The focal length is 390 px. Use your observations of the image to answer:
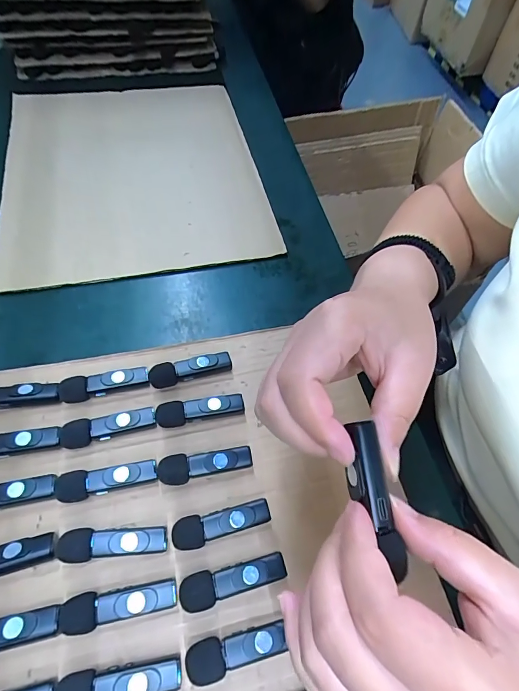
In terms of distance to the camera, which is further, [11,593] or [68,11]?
[68,11]

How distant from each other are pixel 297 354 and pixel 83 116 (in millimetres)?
536

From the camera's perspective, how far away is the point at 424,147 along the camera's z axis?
765 millimetres

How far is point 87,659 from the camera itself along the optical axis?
222mm

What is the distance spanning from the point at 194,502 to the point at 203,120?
19.87 inches

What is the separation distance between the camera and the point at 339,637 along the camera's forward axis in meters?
0.133

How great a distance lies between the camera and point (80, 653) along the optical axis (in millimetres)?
223

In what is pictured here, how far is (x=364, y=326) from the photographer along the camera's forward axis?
17.8 cm

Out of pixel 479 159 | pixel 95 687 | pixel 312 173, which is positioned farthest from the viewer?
pixel 312 173

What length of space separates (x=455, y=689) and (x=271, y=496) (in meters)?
0.168

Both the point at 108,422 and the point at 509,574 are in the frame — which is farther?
the point at 108,422

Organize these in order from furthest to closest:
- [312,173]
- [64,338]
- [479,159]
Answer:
1. [312,173]
2. [64,338]
3. [479,159]

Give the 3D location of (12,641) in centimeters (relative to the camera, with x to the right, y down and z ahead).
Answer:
(-13.5, 16.2, 21.1)

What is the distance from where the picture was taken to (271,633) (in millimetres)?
221

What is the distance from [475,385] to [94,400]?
0.275 meters

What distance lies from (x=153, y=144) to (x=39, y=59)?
21.0 centimetres

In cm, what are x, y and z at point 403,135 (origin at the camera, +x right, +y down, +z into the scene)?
(27.6, -40.2, 74.0)

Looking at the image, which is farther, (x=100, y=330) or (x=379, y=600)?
(x=100, y=330)

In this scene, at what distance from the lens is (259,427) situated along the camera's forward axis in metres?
0.298

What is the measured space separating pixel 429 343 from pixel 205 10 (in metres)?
0.597

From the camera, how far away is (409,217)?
1.124 ft

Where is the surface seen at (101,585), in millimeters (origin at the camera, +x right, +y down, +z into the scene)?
(-99, 150, 242)

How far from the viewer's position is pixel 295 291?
400mm
